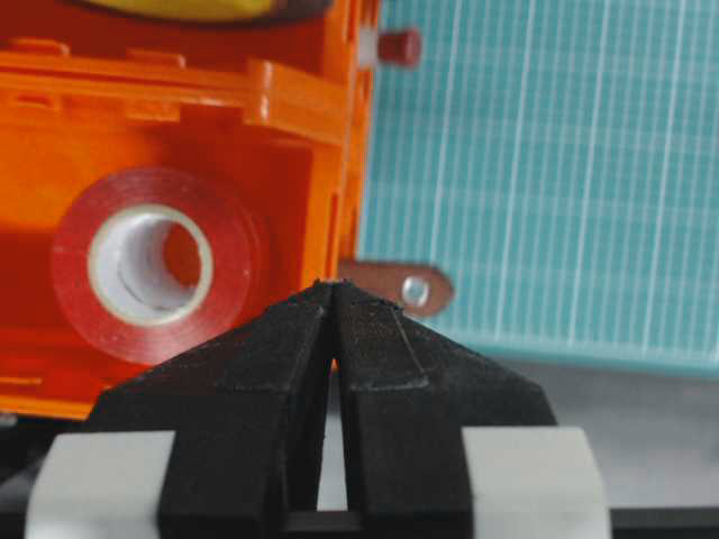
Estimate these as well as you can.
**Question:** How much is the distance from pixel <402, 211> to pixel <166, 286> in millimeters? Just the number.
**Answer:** 259

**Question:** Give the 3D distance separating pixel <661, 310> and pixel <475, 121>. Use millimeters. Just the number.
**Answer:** 182

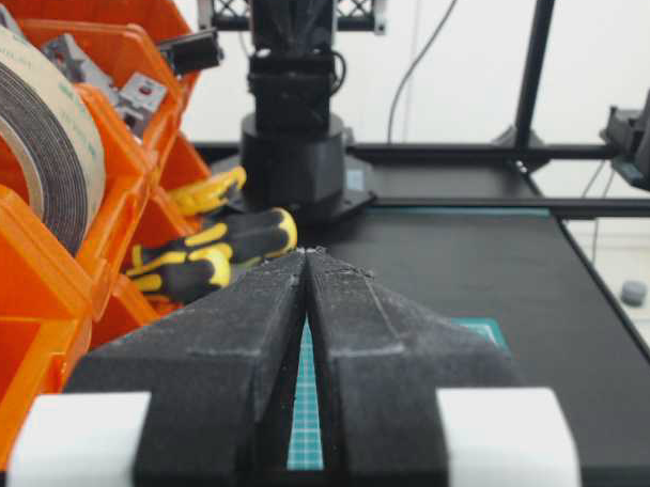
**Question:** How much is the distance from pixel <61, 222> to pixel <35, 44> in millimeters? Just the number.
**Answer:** 178

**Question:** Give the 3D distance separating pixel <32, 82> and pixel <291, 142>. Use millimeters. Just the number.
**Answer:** 557

